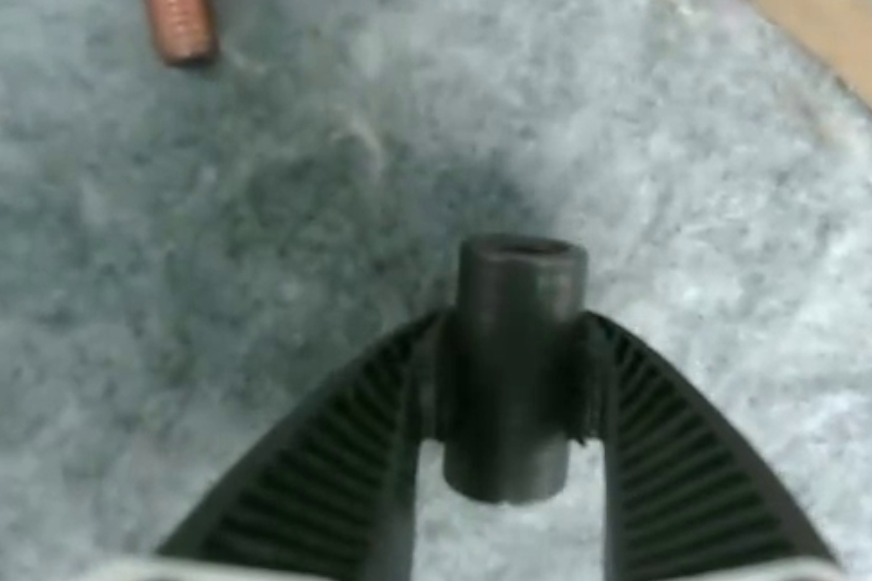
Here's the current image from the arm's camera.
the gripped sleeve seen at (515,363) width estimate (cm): 2
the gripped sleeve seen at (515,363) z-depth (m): 0.11
